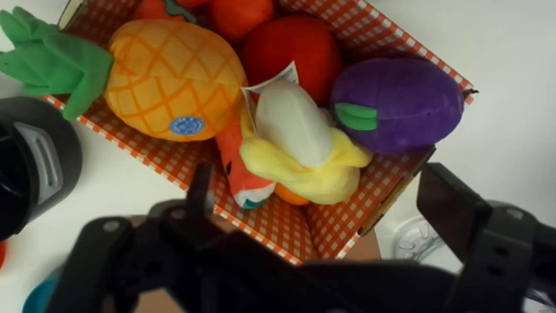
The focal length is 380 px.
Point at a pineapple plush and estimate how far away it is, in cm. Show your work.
Position in the image: (177, 78)
Endpoints: (14, 47), (242, 94)
Size in the image = √((242 - 14)² + (94 - 47)²) = 233 px
Actual size ≈ 14.3 cm
Distance = focal length · actual size / size in the image = 380 · 14.3 / 233 = 23.3 cm
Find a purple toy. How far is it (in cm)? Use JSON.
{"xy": [395, 102], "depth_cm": 24.4}
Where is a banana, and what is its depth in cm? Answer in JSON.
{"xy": [294, 126], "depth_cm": 23.7}
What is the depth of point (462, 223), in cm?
12.8
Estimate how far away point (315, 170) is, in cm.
25.1
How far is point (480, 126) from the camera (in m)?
0.370
